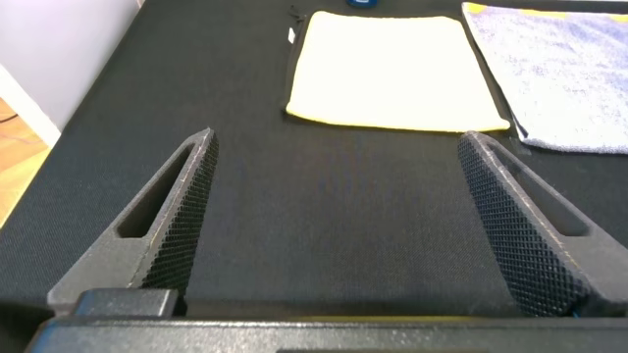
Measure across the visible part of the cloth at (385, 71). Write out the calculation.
Real size ≈ 29.4 cm
Opposite edges: (296, 68), (481, 75)
Apparent size = √((481 − 296)² + (75 − 68)²) = 185 px
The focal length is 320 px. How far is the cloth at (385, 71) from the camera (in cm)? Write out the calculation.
Depth = focal length × real size ÷ apparent size = 320 × 29.4 ÷ 185 = 50.9 cm
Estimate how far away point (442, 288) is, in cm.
29.6
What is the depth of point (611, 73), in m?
0.511
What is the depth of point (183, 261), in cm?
9.0
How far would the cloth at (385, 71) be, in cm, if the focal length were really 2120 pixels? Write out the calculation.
Depth = focal length × real size ÷ apparent size = 2120 × 29.4 ÷ 185 = 336.9 cm
